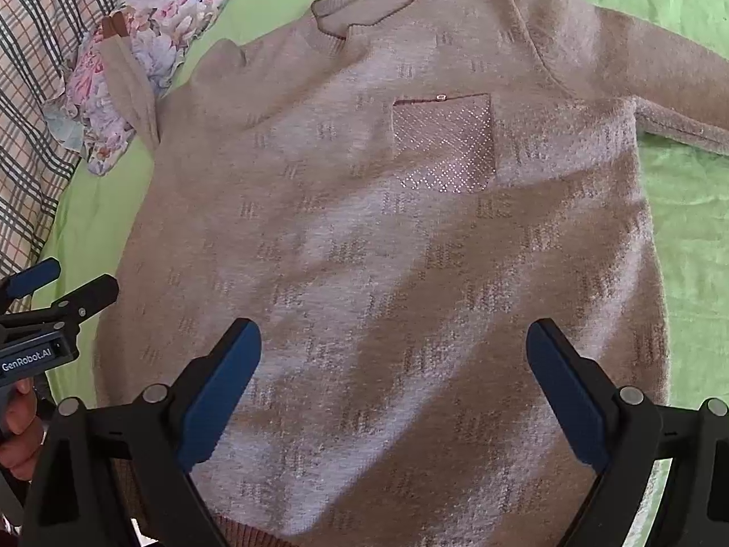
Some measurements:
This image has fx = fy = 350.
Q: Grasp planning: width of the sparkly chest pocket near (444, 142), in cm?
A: About 7.7 centimetres
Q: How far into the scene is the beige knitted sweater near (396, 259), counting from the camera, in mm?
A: About 228 millimetres
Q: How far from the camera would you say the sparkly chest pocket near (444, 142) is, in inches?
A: About 10.3 inches
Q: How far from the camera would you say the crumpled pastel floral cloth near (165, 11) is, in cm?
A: About 45.3 centimetres
